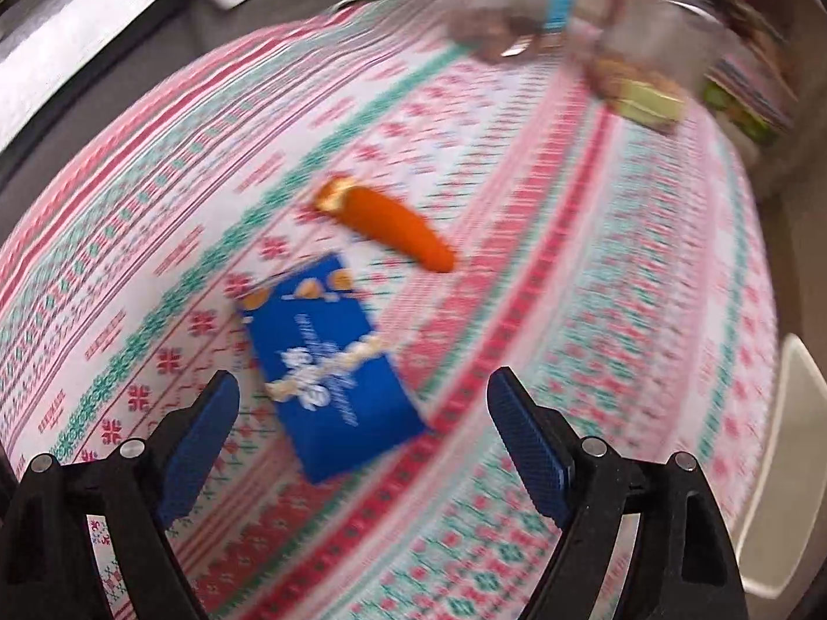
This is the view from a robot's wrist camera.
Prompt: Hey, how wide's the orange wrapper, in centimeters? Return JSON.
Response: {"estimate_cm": 2.3}

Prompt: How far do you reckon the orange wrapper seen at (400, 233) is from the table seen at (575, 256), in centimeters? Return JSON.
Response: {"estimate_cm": 10.7}

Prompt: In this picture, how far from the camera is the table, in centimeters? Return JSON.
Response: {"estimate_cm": 18.5}

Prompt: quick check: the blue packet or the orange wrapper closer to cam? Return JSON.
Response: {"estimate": "blue packet"}

